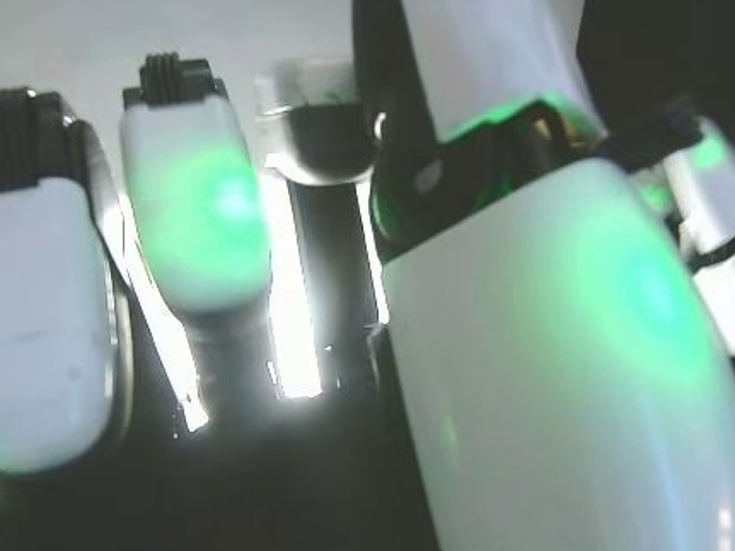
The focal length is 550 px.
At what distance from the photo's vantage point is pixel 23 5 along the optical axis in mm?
313

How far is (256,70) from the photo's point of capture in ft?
1.26

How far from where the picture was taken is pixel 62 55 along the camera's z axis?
0.33 meters

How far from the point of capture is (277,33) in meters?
0.38

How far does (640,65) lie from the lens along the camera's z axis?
1.821ft

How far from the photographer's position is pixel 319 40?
0.40 metres

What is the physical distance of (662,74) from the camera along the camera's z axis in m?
0.56

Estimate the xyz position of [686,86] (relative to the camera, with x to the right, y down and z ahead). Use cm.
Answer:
(33.1, -19.7, 57.4)

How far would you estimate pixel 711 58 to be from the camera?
57.8 centimetres

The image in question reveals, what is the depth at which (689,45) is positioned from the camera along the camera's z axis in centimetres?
56.8
